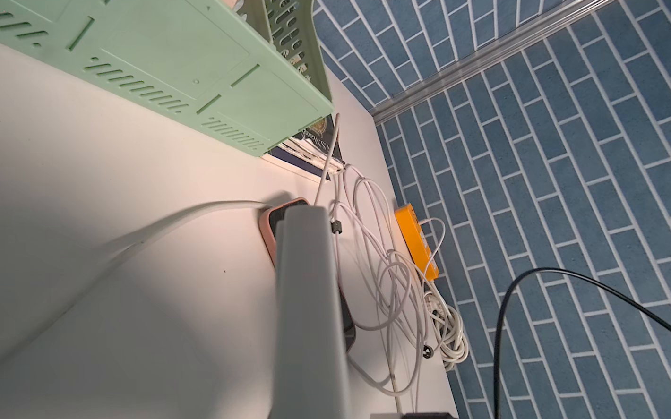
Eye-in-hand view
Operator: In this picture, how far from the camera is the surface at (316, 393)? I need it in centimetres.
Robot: 5.8 cm
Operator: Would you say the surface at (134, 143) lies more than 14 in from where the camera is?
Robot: no
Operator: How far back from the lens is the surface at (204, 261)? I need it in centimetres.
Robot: 20.2 cm
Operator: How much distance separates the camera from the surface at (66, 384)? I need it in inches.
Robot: 4.7 in
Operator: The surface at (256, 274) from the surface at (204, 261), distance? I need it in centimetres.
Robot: 5.0 cm
